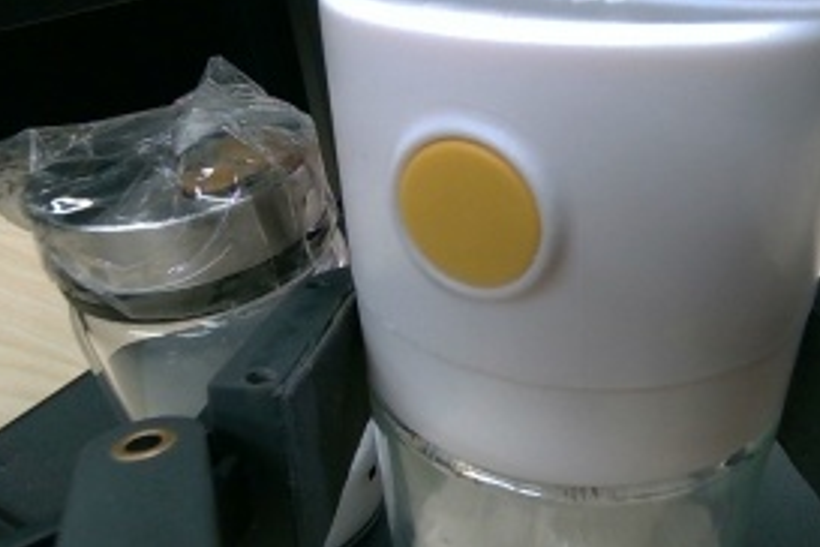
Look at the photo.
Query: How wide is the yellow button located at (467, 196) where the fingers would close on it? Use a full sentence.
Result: The span of the yellow button located at (467, 196) from edge to edge is 1.2cm.
